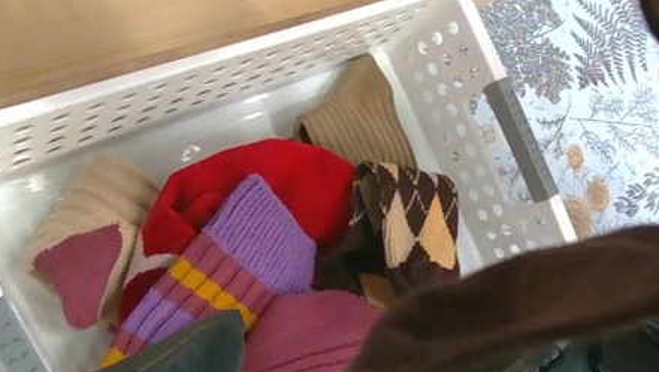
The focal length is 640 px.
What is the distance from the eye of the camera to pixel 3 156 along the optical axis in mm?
306

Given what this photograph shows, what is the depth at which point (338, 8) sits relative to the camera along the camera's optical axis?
1.435 feet

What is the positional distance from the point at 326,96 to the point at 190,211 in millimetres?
141

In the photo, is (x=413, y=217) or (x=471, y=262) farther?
(x=471, y=262)

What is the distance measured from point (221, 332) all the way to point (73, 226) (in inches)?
7.92

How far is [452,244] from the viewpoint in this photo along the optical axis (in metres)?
0.394

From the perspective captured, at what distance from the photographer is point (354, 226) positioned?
36.7 centimetres

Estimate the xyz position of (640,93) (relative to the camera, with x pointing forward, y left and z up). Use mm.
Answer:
(579, -295, 89)

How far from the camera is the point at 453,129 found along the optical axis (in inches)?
16.90

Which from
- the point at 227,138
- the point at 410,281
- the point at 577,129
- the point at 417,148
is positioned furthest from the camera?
the point at 577,129

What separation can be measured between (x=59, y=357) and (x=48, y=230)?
2.43 inches

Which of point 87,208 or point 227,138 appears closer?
point 87,208

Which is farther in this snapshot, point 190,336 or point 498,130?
point 498,130

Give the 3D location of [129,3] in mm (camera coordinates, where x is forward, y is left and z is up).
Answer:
(387, 108, 100)

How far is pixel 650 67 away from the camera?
0.599 m

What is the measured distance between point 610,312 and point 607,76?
1.679ft

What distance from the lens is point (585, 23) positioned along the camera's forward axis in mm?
567

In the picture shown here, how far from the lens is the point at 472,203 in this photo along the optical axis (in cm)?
44.0

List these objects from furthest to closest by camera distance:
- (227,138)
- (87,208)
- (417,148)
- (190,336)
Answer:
1. (417,148)
2. (227,138)
3. (87,208)
4. (190,336)

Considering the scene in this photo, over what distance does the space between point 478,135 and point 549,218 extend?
71 millimetres

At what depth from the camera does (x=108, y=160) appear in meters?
0.341

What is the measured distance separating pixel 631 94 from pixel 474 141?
0.252m

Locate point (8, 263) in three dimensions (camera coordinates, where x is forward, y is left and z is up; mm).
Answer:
(331, 151, -38)
